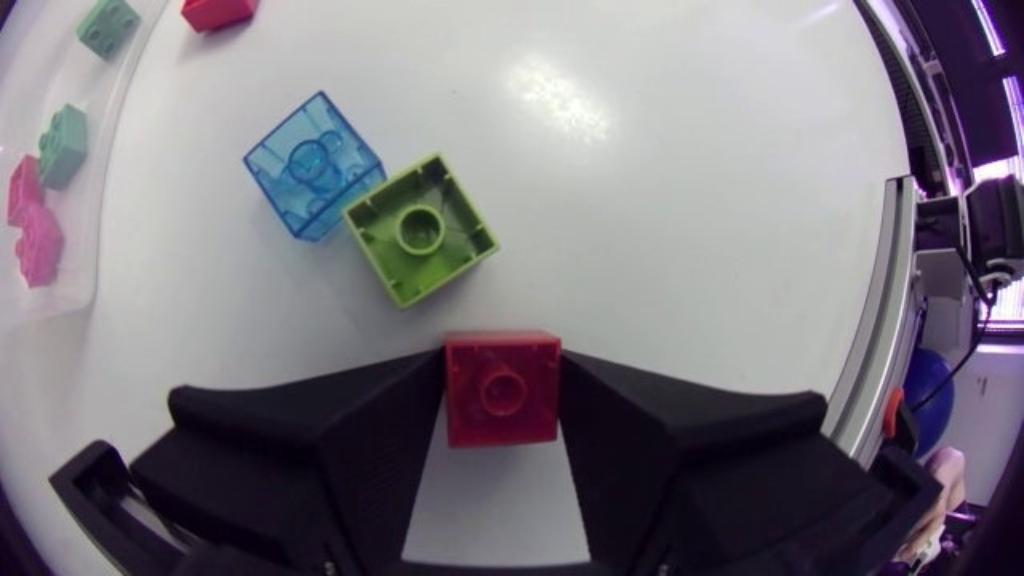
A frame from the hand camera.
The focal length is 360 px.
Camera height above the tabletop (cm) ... 11.7
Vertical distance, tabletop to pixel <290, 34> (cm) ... 0.0
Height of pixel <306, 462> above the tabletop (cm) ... 7.3
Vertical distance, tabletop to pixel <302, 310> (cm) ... 0.0
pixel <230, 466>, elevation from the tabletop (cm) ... 7.2
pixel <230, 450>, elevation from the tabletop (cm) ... 7.1
